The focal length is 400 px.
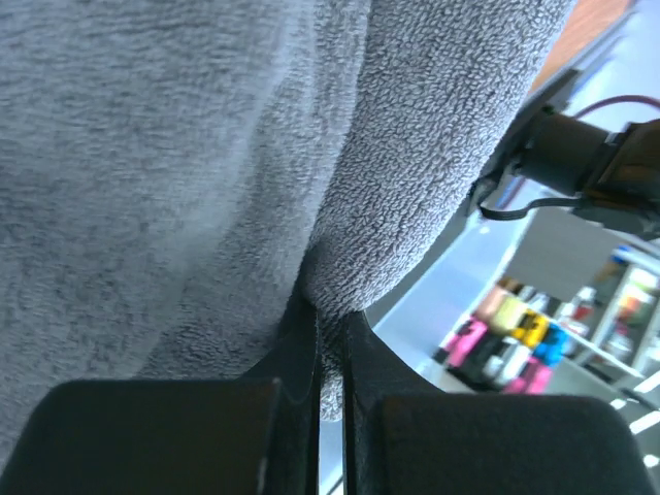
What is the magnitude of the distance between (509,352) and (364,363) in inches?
166.42

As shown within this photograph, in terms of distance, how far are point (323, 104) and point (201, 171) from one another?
0.106 feet

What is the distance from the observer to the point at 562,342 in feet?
13.381

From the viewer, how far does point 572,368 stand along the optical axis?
3.986 meters

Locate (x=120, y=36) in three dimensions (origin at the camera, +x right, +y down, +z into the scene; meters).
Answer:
(-0.034, -0.034, 0.062)

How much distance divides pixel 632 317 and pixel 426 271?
14.686 feet

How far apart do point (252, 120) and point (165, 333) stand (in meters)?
0.059

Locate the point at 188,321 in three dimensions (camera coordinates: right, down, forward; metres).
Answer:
(-0.039, 0.019, 0.105)

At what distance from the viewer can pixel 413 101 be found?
101 millimetres

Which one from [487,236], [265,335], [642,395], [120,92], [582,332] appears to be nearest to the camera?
[120,92]

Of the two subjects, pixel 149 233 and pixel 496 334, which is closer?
pixel 149 233

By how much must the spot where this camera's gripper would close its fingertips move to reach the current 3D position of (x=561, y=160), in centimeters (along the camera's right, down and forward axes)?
(19.2, -9.7, 19.0)

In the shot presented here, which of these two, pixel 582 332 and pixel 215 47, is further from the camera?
pixel 582 332

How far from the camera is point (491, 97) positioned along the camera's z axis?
105 mm

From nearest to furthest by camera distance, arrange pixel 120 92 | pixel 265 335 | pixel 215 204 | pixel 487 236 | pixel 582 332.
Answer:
pixel 120 92 < pixel 215 204 < pixel 265 335 < pixel 487 236 < pixel 582 332

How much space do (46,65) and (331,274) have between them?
8.0 cm

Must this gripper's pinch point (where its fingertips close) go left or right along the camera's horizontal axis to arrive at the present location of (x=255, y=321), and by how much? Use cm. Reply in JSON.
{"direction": "left", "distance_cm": 2.2}

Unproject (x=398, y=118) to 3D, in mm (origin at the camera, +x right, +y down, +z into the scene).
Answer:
(16, -34, 103)

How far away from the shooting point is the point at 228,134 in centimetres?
7.9

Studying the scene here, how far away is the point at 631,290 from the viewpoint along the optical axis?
3.885 meters

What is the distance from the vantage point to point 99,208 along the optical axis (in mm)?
75

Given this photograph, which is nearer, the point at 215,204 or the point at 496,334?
the point at 215,204

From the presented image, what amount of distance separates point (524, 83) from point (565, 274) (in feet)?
6.215

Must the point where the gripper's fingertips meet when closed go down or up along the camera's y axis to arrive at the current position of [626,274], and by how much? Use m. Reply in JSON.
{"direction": "down", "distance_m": 0.224}

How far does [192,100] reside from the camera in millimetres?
71

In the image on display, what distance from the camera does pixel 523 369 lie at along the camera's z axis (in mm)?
3952

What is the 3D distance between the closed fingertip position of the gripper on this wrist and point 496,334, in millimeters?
4257
